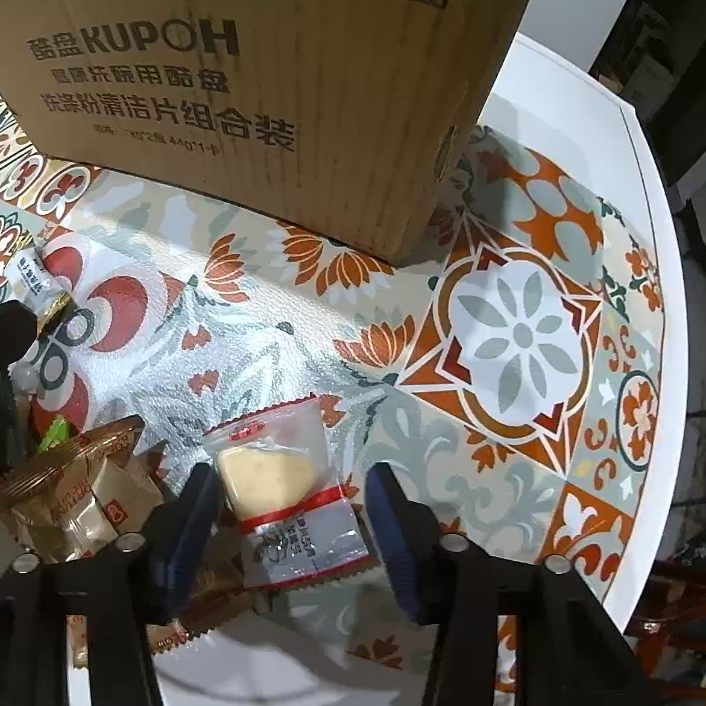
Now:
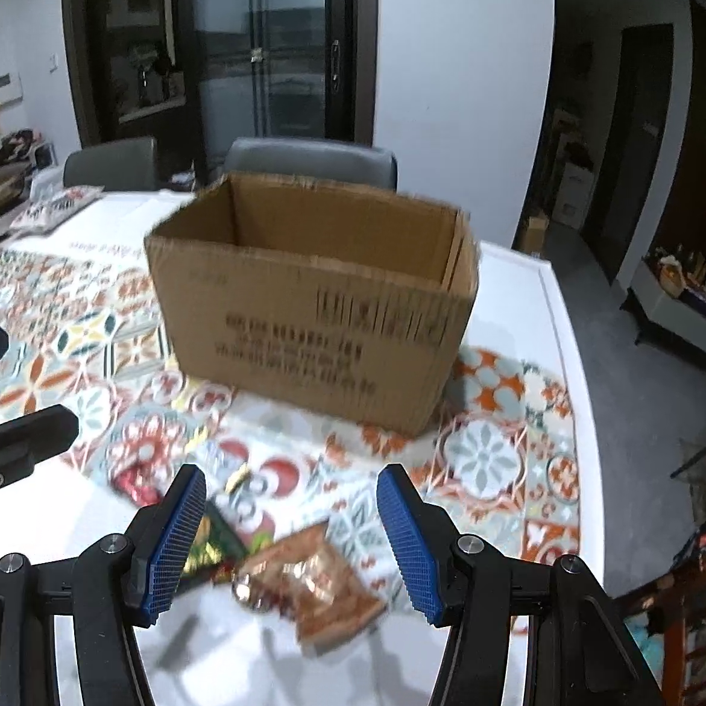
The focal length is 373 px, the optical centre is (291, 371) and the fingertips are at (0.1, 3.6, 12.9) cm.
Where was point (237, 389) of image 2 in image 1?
[101, 168]
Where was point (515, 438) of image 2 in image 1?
[581, 317]
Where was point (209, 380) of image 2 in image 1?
[72, 161]
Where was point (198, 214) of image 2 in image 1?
out of view
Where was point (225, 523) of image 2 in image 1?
[13, 395]
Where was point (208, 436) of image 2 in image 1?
[42, 243]
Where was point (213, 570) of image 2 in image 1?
out of view
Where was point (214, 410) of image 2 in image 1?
[62, 201]
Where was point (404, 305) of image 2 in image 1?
out of view
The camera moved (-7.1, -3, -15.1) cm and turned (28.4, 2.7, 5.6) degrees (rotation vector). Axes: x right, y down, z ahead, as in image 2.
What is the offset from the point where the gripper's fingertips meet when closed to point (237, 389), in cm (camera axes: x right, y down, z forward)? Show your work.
Same point in image 1: (101, 168)
Lens distortion: too large to triangulate
Depth by eye ~ 34.6 cm
Right of the camera = (x - centre x) * depth / focal length = (237 - 291) * 34.6 / 373 = -5.0 cm
Down from the camera = (y - centre y) * depth / focal length = (389 - 371) * 34.6 / 373 = 1.7 cm
From the fingertips = (right, down, depth) - fingertips = (-5.0, 1.7, 34.6) - (0.1, 3.6, 12.9) = (-5.1, -1.9, 21.7) cm
Would closing now pinch that exact spot? no
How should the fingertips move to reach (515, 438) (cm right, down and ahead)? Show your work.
Same point in image 1: (581, 317)
Lens distortion: significant, but it mostly cancels in the depth
Corrected for the turn = (581, 317) rotated by (-28.4, -2.7, -5.6) degrees = (566, 478)
Shift in x = 566 - 515 = 51 px
Pixels from centre = 566 - 291 = 275 px
Depth = (focal length * move right - pixels from centre * move ahead) / shift = (373 * (-7.1) - 275 * (-15.1)) / 51 = (-2648.3 - (-4152.5)) / 51 = 1504.2 / 51 = 29.5 cm
Right of the camera ~ 20.7 cm
Down from the camera ~ 6.2 cm
From the fingertips = (right, down, depth) - fingertips = (20.7, 6.2, 29.5) - (0.1, 3.6, 12.9) = (20.6, 2.6, 16.6) cm
Would closing now pinch that exact spot? no
